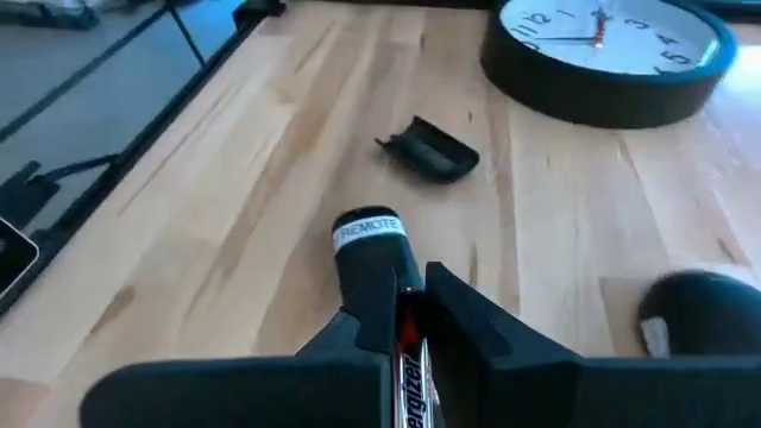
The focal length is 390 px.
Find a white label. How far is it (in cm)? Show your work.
Location: (382, 225)
Edge pixels: (333, 239), (401, 223)
Size in pixels = sqrt((401 - 333)^2 + (239 - 223)^2) = 70 px
True size: about 3.9 cm
Depth = focal length * true size / size in pixels = 390 * 3.9 / 70 = 21.7 cm
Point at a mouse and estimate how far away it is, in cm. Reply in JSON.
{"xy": [698, 310], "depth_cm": 17.0}
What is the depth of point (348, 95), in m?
0.333
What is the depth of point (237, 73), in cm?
35.9
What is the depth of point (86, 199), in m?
0.257
